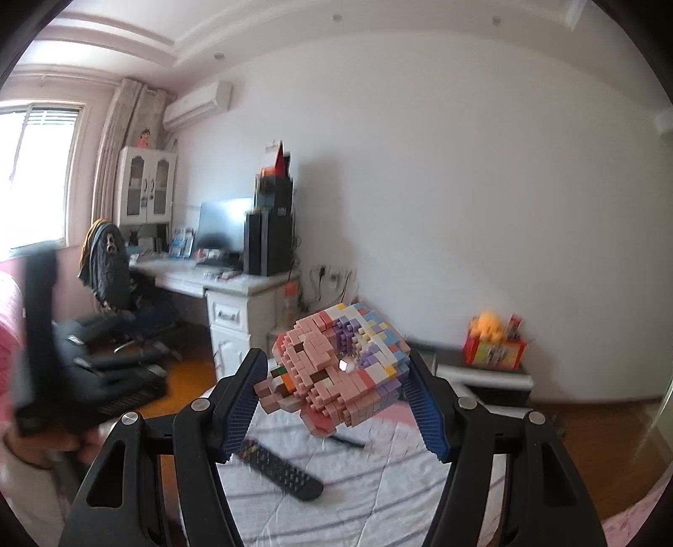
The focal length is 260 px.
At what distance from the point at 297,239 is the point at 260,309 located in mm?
578

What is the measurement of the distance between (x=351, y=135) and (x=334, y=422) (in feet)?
5.508

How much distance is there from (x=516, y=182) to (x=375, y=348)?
1604mm

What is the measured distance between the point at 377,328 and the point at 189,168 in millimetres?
2541

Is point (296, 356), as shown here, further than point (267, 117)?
No

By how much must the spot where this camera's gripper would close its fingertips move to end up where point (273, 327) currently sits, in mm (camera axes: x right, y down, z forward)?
(-337, 186, 1332)

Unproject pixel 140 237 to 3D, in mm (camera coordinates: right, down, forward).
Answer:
(-1819, -481, 1952)

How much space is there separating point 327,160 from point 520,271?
1.369 metres

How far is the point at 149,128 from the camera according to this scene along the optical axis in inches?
69.40

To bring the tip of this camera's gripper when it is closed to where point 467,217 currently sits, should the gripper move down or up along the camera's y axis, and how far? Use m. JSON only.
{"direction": "up", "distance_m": 0.437}

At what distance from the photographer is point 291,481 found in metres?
0.267

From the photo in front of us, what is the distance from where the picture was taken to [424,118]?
4.085ft

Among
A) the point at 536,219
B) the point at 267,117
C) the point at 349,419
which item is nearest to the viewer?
the point at 349,419

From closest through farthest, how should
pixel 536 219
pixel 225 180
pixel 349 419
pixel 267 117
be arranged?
pixel 349 419, pixel 536 219, pixel 267 117, pixel 225 180

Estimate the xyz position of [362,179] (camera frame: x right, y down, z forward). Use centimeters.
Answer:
(18.8, -65.4, 145.7)

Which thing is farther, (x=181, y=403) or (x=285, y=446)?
(x=181, y=403)

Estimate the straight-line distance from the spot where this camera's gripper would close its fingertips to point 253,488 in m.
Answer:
0.277

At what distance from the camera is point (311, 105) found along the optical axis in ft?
4.818

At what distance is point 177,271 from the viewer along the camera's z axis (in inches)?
60.13

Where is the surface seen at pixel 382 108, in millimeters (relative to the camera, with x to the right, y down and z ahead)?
(319, -1123, 1319)

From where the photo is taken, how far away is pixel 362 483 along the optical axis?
280 millimetres

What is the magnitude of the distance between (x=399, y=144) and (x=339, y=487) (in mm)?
1593

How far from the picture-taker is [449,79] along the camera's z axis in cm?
111.4

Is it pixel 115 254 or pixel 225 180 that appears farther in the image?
pixel 225 180

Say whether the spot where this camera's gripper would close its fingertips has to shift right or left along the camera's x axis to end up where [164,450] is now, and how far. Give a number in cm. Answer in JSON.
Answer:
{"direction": "left", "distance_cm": 5.4}

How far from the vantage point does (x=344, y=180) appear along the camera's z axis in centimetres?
149.7

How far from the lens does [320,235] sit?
1.618 m
